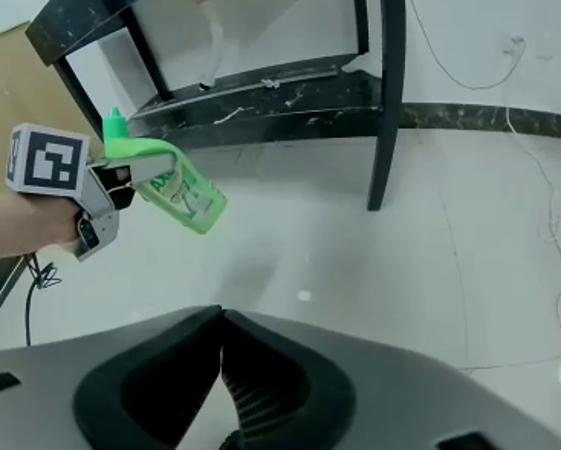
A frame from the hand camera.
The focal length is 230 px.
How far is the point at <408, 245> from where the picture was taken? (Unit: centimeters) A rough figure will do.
About 66 cm.

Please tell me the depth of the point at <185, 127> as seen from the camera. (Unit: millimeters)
The depth is 583 mm.

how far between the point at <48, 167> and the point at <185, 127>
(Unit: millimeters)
Close to 503 mm.

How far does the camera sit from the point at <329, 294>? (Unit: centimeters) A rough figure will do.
It's 62 cm away.

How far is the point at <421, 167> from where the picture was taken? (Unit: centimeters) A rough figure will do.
About 82 cm.

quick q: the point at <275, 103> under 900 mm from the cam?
yes

